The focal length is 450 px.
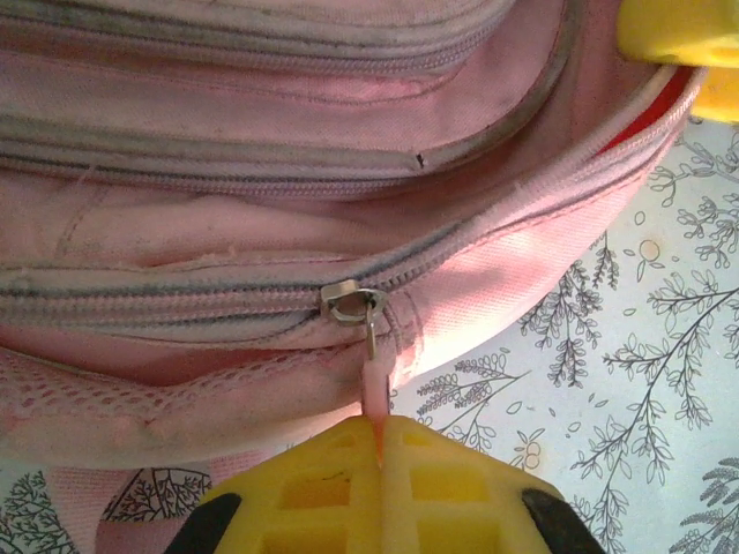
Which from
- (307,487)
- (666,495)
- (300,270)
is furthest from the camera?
(666,495)

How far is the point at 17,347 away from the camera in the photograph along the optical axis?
0.111 meters

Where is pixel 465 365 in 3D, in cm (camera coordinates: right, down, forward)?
(3.3, 3.1, 15.9)

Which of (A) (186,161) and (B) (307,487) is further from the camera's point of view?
(A) (186,161)

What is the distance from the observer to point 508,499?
0.203ft

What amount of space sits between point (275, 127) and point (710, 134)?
195 millimetres

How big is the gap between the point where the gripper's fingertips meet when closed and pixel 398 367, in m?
0.022

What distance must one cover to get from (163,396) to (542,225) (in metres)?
0.104

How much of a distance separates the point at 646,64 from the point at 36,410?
0.183 metres

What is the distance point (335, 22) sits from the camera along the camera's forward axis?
111mm

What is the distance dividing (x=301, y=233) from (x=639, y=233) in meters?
0.142

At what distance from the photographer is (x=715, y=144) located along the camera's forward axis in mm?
197

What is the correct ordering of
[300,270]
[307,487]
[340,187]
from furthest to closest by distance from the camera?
[340,187], [300,270], [307,487]

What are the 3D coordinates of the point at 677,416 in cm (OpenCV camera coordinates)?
(11.4, 5.2, 16.7)

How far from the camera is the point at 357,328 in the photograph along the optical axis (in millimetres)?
104

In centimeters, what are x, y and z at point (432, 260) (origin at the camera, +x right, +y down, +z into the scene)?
(1.4, -0.4, 10.5)

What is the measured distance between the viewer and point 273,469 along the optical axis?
7.1cm

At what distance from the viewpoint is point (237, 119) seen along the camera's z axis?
0.112 metres

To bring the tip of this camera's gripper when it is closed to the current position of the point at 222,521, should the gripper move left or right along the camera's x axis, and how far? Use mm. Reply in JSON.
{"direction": "left", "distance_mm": 22}

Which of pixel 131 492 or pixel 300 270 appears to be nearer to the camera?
pixel 300 270

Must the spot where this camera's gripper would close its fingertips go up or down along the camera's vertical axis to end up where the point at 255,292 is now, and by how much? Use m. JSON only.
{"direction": "up", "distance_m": 0.031}

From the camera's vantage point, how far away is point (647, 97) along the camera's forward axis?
12.2cm

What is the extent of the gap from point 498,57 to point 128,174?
0.358 feet

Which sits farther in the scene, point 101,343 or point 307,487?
point 101,343

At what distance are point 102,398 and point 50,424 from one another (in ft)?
0.038

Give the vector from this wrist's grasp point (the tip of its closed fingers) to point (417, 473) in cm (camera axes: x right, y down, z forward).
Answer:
(0.5, -0.3, -2.3)

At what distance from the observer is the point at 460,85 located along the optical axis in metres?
0.130
